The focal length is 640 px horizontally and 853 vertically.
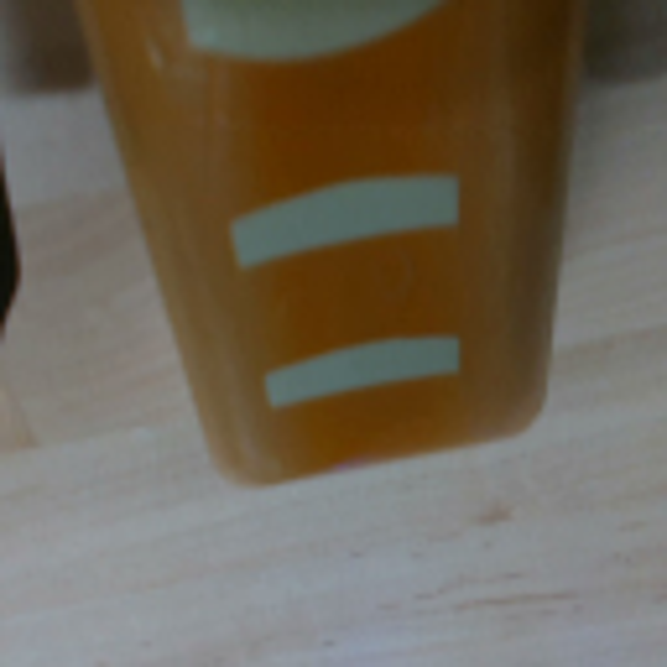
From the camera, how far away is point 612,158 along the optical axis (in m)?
0.089

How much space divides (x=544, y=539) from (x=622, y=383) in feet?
0.119

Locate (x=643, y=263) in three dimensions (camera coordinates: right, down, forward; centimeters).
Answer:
(4.7, -0.8, 9.9)

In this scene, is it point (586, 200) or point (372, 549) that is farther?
point (372, 549)

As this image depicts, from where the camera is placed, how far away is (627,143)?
0.088 metres

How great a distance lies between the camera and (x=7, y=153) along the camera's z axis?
3.25 inches

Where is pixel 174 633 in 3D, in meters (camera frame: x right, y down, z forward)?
(-0.036, 0.051, 0.147)

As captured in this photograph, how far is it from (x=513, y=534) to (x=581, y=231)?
0.194 feet

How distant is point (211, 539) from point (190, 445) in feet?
0.073

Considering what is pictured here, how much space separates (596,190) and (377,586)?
82mm

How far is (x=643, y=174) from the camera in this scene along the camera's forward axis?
9.0 cm

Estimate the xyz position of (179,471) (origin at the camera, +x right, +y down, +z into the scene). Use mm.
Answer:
(-28, 19, 118)

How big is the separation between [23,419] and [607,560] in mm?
120

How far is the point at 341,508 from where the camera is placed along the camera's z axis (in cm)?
12.8

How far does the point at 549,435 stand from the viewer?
120 millimetres

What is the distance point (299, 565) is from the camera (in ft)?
0.449

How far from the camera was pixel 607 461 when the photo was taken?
12.5 centimetres

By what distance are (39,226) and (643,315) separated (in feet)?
0.302

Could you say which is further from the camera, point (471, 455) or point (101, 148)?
point (471, 455)

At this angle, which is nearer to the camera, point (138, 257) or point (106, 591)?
point (138, 257)

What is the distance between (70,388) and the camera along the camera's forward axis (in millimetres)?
105
